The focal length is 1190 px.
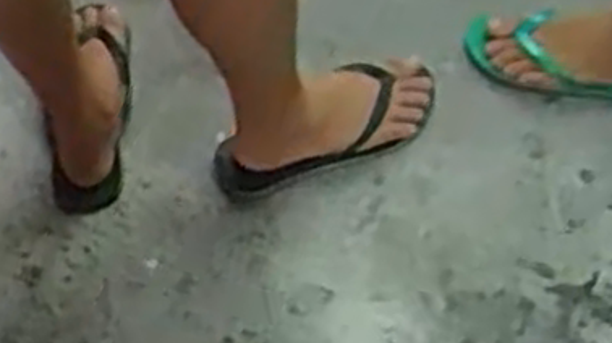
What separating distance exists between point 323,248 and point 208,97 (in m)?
0.238

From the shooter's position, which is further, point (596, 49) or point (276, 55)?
point (596, 49)

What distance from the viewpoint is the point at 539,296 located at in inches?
52.72

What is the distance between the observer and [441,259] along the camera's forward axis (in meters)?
1.319

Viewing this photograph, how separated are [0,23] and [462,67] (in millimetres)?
546

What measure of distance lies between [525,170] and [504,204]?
46 mm

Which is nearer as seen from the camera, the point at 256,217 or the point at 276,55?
the point at 276,55

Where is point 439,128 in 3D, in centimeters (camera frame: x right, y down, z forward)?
(15.4, -5.0, 138.8)

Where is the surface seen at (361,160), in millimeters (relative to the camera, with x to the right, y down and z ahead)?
(64, -12, 1373)

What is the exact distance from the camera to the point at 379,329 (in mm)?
1296

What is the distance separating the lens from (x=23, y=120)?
1.381 meters

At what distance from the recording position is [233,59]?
1.207m

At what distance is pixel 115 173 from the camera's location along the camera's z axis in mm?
1335

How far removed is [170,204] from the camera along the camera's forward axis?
1376mm

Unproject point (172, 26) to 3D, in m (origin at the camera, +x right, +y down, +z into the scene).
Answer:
(-0.170, -0.184, 1.496)

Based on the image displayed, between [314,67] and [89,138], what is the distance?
270 mm

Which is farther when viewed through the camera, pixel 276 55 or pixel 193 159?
pixel 193 159

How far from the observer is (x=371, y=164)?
137.0 centimetres

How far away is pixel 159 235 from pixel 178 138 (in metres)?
0.124

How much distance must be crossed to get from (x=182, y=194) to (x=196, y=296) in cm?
12.9

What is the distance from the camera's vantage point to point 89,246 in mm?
1340
